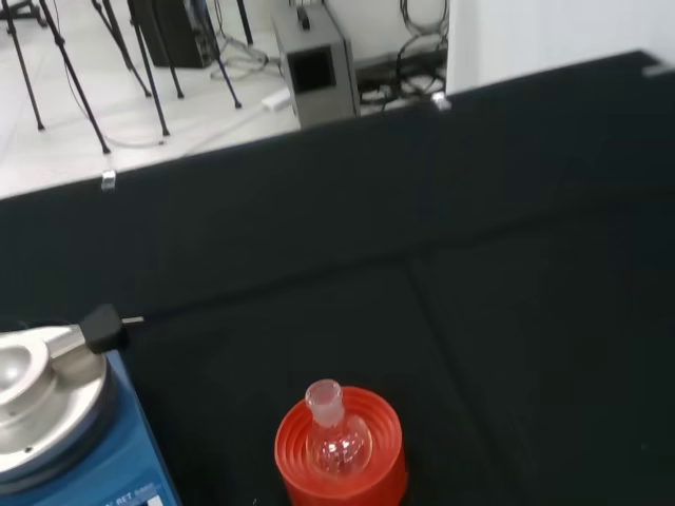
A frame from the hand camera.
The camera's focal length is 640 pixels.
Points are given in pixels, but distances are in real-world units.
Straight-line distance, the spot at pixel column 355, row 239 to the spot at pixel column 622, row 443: 34.9 centimeters.
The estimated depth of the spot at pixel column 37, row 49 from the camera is 362.2 centimeters.
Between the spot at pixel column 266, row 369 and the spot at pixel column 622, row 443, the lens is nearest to the spot at pixel column 622, row 443.
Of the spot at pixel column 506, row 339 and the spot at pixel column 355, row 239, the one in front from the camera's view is the spot at pixel column 506, row 339.
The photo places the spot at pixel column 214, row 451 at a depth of 53.8 centimeters.
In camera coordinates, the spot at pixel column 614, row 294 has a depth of 61.4 centimeters.
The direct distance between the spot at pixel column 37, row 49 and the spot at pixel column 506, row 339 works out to 375.2 centimeters.
